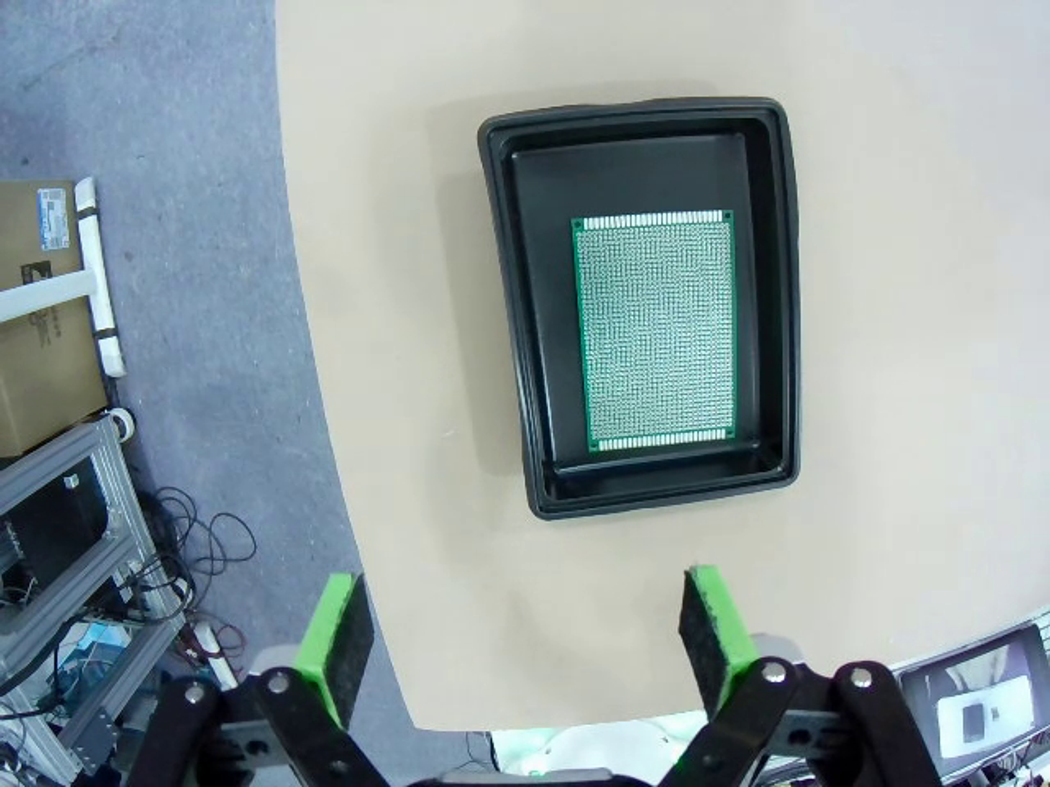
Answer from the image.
I'm curious how wide the thin green dotted circuit board at x=653, y=271 is. Answer: 0.078 m
